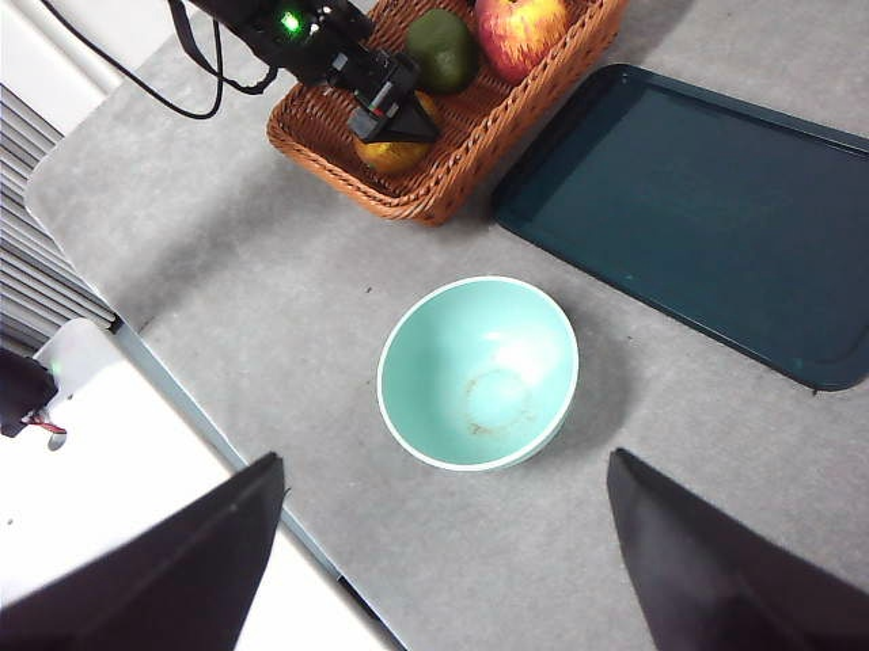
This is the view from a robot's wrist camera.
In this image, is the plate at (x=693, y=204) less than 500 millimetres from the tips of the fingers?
yep
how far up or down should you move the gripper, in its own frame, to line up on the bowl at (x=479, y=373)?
The gripper's vertical error to the bowl at (x=479, y=373), expressed in its own frame, is 107 millimetres down.
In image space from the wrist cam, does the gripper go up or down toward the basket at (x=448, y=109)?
Looks like up.
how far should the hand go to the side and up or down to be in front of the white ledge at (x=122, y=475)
245 millimetres to the left and 204 millimetres down should do it.
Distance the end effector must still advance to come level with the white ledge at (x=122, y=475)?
Roughly 289 millimetres.
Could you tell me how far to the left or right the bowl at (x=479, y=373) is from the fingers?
From here, 23 millimetres to the right.
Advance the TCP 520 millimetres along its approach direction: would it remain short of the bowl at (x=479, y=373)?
nope
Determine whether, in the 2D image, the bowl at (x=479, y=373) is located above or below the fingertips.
The bowl at (x=479, y=373) appears above the fingertips in the 2D image.
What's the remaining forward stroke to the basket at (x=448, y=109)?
442 millimetres ahead.
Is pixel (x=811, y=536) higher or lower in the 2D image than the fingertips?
In the 2D image, pixel (x=811, y=536) appears lower than the fingertips.
